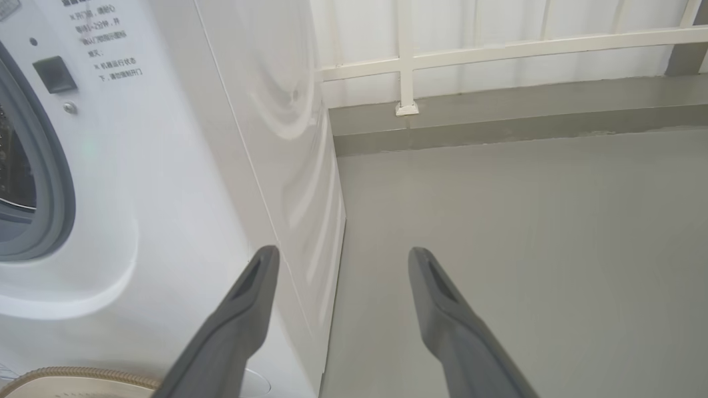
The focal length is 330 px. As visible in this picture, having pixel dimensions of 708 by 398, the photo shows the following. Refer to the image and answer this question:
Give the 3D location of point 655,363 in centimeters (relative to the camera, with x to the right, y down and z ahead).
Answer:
(42.5, 23.0, 45.1)

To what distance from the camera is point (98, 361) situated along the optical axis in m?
0.41

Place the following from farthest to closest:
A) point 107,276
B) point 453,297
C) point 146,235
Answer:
point 107,276 → point 146,235 → point 453,297

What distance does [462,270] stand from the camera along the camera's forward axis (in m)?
0.64

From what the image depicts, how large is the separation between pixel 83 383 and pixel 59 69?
16.38 inches

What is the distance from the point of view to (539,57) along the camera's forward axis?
116.5 cm

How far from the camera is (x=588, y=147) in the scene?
0.96 m

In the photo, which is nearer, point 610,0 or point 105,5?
point 105,5

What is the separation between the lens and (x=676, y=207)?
70.7cm

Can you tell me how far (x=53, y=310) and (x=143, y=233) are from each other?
9.28 inches

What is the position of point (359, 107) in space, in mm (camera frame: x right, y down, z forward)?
(16, -330, 1235)

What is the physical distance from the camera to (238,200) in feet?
0.85

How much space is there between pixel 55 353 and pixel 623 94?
4.944 ft

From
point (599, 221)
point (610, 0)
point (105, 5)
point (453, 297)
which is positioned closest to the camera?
point (453, 297)

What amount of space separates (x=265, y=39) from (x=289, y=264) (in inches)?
9.37

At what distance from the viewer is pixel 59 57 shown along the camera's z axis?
208mm

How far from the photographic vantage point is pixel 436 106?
3.833 feet

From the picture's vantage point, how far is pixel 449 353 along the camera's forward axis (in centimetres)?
7.8

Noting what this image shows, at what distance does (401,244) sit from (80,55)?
2.035 feet

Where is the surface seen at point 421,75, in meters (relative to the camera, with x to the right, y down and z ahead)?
(0.232, -0.430, 1.211)

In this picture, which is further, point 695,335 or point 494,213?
point 494,213

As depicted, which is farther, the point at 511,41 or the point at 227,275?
the point at 511,41

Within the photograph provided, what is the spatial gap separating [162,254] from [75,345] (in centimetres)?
27.2
